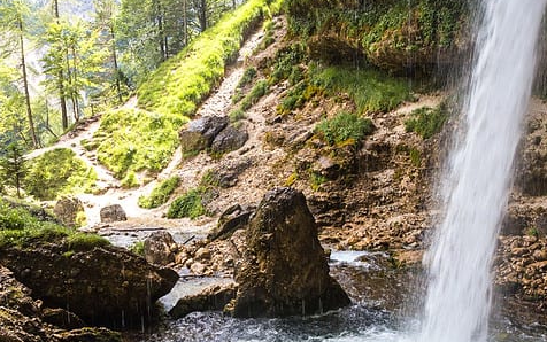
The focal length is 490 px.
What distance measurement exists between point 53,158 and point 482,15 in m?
23.3

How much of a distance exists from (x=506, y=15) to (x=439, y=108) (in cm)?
379

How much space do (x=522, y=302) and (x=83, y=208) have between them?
787 inches

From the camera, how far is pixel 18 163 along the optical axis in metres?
22.9

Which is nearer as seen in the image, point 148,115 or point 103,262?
point 103,262

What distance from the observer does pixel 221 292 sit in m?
11.4

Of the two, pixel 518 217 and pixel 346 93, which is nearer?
pixel 518 217

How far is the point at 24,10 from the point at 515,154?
3266cm

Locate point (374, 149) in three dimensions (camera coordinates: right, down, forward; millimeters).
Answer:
(3662, -754, 17888)

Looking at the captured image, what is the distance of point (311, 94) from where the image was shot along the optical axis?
23.5m

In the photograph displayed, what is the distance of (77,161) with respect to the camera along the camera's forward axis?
2832cm

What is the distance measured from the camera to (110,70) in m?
49.6

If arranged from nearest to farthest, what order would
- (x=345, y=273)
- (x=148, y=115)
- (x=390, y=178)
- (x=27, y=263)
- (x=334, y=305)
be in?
1. (x=27, y=263)
2. (x=334, y=305)
3. (x=345, y=273)
4. (x=390, y=178)
5. (x=148, y=115)

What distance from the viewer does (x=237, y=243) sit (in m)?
14.3

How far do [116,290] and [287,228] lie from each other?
12.5ft

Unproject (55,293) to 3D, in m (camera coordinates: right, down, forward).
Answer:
(-4.08, 2.31, 9.30)

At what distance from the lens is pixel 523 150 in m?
14.2

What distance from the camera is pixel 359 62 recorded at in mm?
22355

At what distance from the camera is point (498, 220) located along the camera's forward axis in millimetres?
13292

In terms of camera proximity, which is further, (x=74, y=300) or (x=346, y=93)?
(x=346, y=93)

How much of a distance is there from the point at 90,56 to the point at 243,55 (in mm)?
10633

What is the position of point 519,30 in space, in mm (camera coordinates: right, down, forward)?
(7298, -4145, 14643)

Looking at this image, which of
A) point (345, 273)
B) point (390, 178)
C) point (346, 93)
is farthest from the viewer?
point (346, 93)
